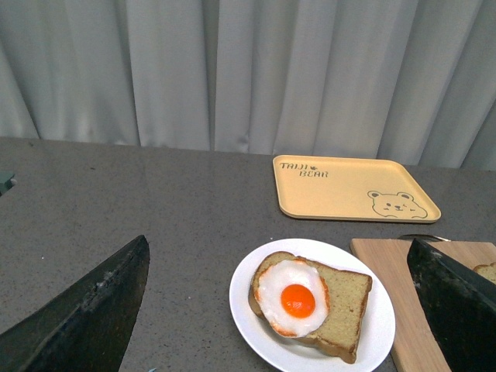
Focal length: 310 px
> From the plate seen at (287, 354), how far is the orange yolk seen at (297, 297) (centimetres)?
My estimate is 6 centimetres.
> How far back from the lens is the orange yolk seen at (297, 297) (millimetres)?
Approximately 346 millimetres.
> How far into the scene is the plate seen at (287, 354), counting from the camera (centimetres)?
The camera is 33 centimetres from the plate seen at (287, 354).
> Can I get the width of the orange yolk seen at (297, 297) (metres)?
Just about 0.04 metres.
